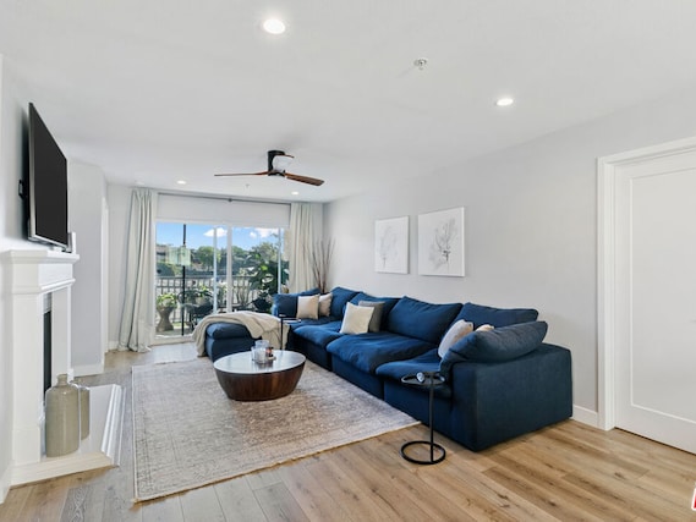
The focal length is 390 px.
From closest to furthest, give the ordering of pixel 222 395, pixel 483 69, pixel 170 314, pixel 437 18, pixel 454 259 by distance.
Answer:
1. pixel 437 18
2. pixel 483 69
3. pixel 222 395
4. pixel 454 259
5. pixel 170 314

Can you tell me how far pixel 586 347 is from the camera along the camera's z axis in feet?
10.2

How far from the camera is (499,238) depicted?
12.8 ft

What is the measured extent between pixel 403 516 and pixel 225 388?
6.98 feet

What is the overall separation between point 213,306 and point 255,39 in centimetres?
544

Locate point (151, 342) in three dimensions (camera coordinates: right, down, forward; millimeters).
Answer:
(-3037, 1267, 6146)

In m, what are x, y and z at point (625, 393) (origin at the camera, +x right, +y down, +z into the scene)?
(2.15, 1.02, 2.97)

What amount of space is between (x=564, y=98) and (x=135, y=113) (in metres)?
3.14

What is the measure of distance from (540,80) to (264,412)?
3.22 meters

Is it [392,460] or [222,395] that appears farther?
[222,395]

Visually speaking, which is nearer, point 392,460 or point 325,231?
point 392,460

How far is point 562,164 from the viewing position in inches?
130

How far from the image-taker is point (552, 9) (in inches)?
67.9

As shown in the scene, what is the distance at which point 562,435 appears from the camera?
292 cm

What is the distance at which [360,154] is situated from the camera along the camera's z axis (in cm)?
415

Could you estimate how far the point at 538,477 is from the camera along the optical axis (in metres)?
2.35

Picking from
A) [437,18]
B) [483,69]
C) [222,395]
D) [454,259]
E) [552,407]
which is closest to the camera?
[437,18]

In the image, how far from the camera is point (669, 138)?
2.64 metres

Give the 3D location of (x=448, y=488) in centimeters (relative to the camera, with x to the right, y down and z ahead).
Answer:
(58, 131, 224)

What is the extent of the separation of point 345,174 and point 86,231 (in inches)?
122

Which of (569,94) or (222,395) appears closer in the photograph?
(569,94)

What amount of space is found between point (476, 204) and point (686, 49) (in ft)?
7.45

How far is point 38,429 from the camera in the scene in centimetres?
249
